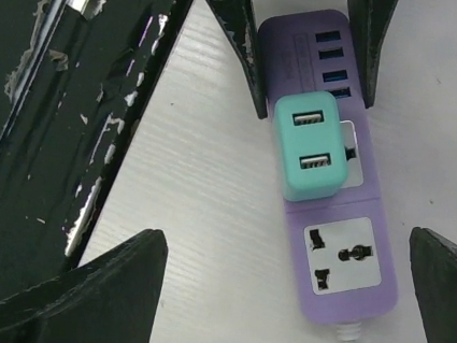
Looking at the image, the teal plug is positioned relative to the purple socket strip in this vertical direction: down.
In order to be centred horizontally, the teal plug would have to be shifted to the left.
